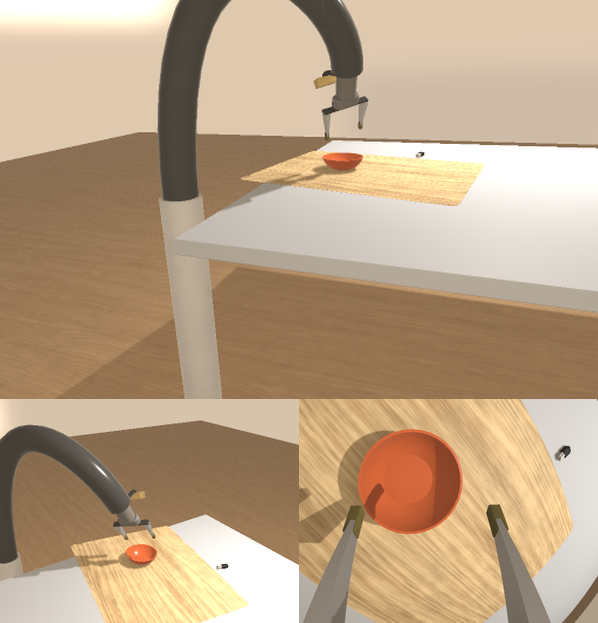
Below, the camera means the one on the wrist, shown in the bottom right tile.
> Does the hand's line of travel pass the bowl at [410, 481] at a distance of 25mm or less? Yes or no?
no
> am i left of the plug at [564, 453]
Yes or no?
yes
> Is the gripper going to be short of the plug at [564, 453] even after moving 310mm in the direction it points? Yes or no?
no
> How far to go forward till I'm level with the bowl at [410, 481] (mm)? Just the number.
85
